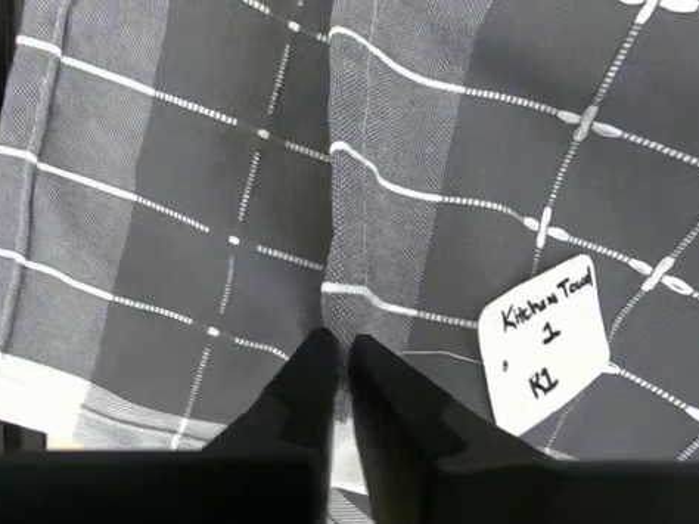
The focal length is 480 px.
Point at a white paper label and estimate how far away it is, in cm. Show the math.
Position in the image: (547, 347)
Endpoints: (531, 279), (557, 409)
Size in pixels = √((557 − 531)² + (409 − 279)²) = 133 px
Physical size ≈ 4.3 cm
Depth = focal length × physical size / size in pixels = 480 × 4.3 / 133 = 15.5 cm
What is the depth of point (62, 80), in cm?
13.5
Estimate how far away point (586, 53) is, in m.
0.13
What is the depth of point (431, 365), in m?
0.15
